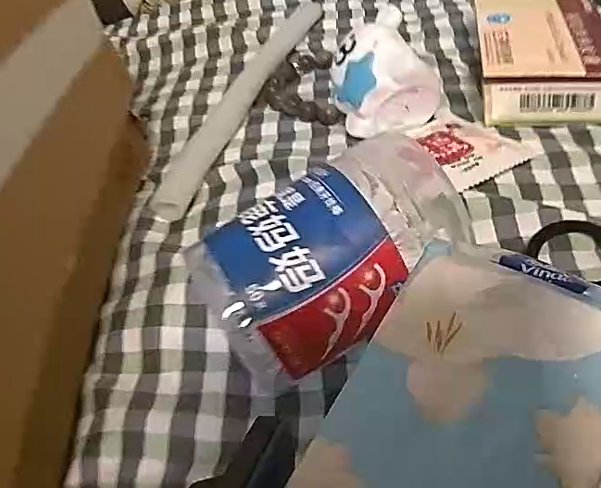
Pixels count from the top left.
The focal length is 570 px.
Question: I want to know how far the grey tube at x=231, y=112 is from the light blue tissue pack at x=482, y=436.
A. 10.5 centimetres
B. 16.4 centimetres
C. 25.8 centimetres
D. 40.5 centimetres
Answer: C

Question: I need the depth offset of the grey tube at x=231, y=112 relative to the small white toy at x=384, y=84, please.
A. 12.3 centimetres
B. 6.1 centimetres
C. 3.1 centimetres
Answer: B

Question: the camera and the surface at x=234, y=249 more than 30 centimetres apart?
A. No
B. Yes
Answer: A

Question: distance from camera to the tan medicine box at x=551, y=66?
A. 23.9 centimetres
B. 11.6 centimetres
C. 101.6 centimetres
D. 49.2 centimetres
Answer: A

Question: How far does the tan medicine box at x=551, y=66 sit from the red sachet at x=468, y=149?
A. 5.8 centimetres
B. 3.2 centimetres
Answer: A

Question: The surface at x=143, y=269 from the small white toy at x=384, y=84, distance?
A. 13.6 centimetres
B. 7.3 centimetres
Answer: A

